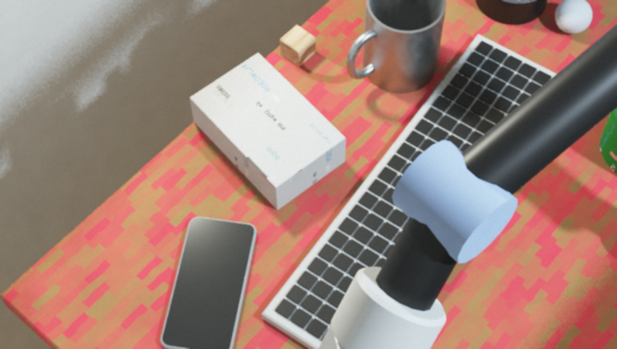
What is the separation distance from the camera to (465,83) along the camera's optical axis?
121.5 cm

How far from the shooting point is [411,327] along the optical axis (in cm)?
66.5

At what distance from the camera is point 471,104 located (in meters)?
1.203

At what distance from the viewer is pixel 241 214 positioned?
3.767 ft

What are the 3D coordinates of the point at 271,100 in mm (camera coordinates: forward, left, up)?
(1166, 40, 81)

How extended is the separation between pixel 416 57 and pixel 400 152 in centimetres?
10.6

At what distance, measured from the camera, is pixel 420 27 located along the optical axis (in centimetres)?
124.5

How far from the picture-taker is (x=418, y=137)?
3.862 feet

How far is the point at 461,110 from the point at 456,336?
26.6 cm

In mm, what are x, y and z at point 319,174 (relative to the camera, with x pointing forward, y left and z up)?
(1159, -11, 0)

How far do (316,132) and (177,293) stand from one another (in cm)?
22.5

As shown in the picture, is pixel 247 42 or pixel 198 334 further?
pixel 247 42

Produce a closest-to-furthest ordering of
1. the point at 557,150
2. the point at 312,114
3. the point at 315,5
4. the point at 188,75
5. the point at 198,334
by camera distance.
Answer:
the point at 557,150 < the point at 198,334 < the point at 312,114 < the point at 188,75 < the point at 315,5

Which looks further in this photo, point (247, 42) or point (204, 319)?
point (247, 42)

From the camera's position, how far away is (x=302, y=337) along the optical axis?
105.9cm

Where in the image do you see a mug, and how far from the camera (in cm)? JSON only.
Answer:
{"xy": [398, 49], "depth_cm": 116.0}

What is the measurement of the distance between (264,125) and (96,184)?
0.713m

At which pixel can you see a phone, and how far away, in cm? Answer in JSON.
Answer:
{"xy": [209, 285], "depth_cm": 109.6}

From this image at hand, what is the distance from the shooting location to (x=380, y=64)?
1196 mm
